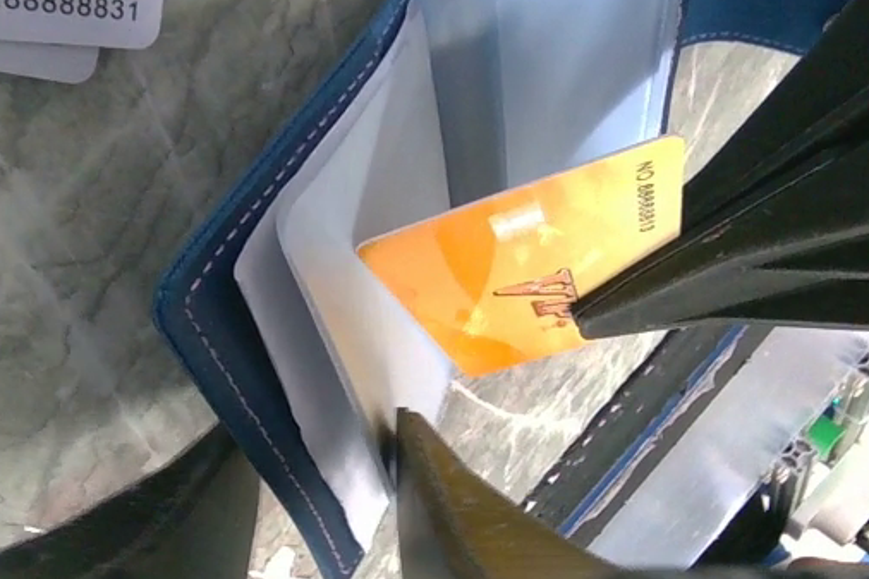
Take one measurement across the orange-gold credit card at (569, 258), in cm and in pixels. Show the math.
Physical size ~ 5.2 cm
Edge pixels: (412, 314), (678, 221)
Size in the image = sqrt((678 - 412)**2 + (314 - 221)**2) = 282 px
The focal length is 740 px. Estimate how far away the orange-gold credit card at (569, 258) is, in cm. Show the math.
Depth = focal length * physical size / size in the image = 740 * 5.2 / 282 = 13.6 cm
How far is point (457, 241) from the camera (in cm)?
12.7
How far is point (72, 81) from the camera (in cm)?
10.2
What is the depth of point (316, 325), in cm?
12.3
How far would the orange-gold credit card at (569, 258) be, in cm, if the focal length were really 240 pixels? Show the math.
Depth = focal length * physical size / size in the image = 240 * 5.2 / 282 = 4.4 cm
